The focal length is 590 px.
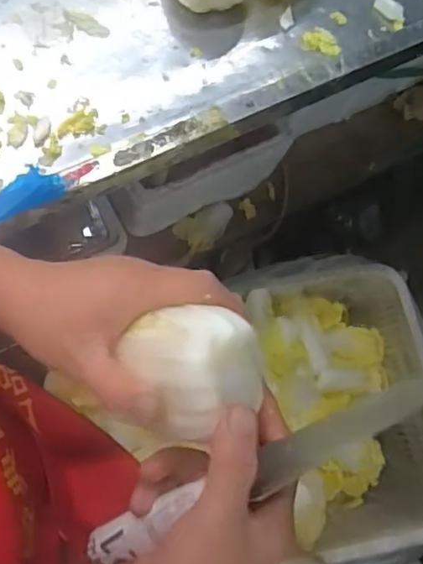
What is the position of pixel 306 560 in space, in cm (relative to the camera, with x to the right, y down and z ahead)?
(12.8, 38.5, 88.7)

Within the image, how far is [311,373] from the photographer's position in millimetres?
1055

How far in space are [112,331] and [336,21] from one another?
399 mm

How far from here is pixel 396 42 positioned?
52.4 centimetres

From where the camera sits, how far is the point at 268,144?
3.080ft

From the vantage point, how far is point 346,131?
1179mm

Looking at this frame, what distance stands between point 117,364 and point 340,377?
2.740ft

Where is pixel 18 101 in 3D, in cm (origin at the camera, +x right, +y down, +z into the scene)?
(-16.9, -15.8, 48.9)

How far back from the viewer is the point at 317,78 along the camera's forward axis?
508mm

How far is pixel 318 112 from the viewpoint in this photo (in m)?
1.01

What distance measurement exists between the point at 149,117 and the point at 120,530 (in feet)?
1.07

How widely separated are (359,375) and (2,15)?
2.821ft

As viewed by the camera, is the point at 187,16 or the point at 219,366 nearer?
the point at 219,366

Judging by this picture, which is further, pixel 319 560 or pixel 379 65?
pixel 319 560

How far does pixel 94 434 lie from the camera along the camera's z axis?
2.067ft

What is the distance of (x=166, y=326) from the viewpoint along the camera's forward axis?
30.8 cm

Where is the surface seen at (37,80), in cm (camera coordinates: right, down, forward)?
(-15.6, -18.1, 50.0)

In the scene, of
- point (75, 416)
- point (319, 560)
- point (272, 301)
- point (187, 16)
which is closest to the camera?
point (187, 16)

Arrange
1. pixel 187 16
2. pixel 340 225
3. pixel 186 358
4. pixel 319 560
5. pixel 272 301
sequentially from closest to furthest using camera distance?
pixel 186 358
pixel 187 16
pixel 319 560
pixel 272 301
pixel 340 225

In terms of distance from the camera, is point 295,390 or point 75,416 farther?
point 295,390

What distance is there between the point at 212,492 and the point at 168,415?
0.143 feet

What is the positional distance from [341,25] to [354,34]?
15 mm

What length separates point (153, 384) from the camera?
0.30 metres
